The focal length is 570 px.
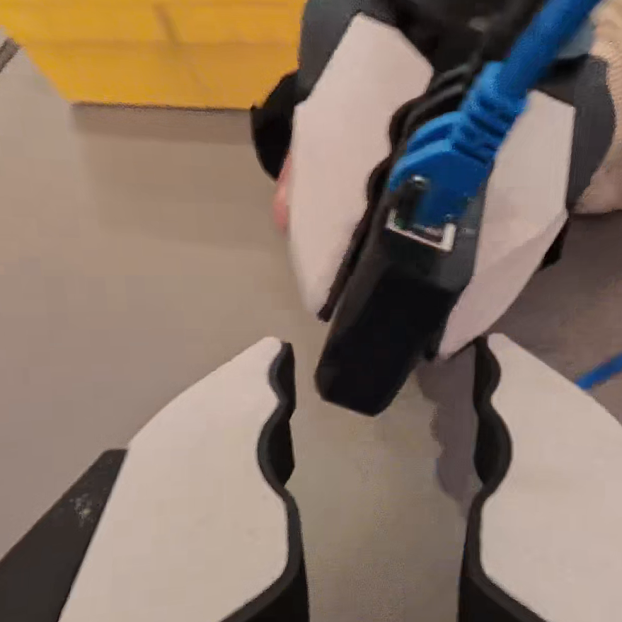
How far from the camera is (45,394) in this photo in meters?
0.337

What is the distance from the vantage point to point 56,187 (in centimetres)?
44.7

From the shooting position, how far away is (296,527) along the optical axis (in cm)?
7.6

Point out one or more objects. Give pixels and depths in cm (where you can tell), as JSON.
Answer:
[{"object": "switch", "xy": [377, 331], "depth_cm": 12.0}, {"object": "blue ethernet cord", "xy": [477, 140]}]

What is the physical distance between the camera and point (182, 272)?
1.190ft

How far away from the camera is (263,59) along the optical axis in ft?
1.278

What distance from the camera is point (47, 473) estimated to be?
30.5cm

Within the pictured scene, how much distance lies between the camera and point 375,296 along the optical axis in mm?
112
